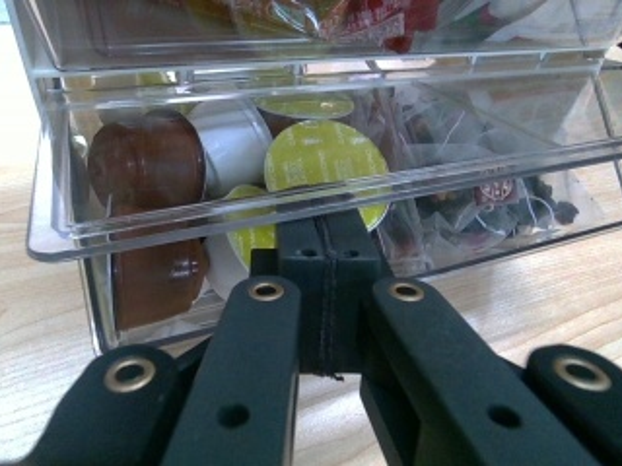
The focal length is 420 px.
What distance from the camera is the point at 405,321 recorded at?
7.1cm

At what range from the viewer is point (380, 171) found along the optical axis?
0.176 meters

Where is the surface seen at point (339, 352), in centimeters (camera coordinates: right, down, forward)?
(0.6, 2.5, 9.0)

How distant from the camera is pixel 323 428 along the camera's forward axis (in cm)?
20.3

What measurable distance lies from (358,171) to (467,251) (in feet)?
0.235

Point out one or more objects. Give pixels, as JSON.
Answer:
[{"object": "clear drawer", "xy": [339, 195]}]

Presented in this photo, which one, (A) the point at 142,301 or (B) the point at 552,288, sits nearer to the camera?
(A) the point at 142,301

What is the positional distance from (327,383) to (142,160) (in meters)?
0.140

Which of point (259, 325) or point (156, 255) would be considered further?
point (156, 255)

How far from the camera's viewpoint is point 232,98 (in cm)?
17.8

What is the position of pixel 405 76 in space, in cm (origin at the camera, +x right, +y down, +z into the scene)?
(4.3, -7.2, 19.8)

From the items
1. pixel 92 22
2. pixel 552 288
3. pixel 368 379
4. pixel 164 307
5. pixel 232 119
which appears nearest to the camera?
pixel 368 379

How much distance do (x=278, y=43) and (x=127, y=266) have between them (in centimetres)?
9.6

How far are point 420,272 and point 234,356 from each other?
0.462 ft

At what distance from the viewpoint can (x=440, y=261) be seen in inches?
7.72

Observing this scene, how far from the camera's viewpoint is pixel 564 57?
8.28 inches

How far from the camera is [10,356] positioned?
18.7 centimetres

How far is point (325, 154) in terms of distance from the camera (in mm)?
172
